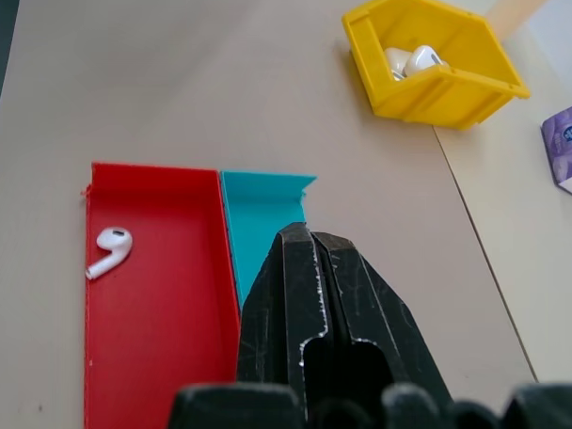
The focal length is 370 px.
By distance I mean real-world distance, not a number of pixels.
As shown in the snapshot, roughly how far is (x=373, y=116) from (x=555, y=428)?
1.175ft

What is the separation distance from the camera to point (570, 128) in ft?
1.48

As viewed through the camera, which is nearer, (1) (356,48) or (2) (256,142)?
(2) (256,142)

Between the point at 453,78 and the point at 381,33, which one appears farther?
the point at 381,33

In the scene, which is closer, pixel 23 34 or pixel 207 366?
pixel 207 366

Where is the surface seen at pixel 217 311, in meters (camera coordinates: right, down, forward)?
(-0.040, 0.058, 0.220)

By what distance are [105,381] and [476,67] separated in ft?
1.48

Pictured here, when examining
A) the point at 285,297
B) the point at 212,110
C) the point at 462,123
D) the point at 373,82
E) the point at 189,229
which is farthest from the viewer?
the point at 462,123

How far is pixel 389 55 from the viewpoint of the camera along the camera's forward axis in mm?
409

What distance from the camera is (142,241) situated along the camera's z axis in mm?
221

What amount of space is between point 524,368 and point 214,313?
0.25 m

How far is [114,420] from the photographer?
0.17 metres

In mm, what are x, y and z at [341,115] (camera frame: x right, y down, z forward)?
(53, -95, 356)

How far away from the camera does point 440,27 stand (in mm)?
419

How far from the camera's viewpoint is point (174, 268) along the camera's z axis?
22.1 centimetres

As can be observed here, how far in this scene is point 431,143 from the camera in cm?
39.2

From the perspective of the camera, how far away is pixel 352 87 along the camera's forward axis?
0.39 metres

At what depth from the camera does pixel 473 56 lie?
0.41m

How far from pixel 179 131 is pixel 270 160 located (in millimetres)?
72

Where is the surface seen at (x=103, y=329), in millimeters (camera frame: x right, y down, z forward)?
(-94, 60, 190)

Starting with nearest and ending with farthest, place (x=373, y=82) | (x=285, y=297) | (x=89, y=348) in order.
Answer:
(x=285, y=297)
(x=89, y=348)
(x=373, y=82)

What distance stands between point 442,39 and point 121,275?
1.410 ft
